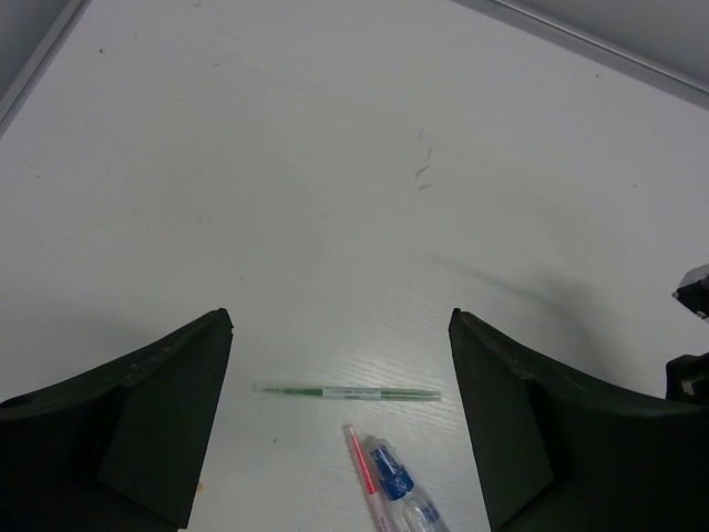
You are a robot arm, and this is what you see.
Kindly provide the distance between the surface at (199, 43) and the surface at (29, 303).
Roughly 27.6cm

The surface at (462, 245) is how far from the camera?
Roughly 40.8cm

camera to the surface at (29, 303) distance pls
Roughly 33.3cm

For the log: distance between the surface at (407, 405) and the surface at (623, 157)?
Roughly 35.5cm

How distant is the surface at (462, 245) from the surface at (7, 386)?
Roughly 38.3cm

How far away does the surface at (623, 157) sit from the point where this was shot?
Roughly 46.7cm

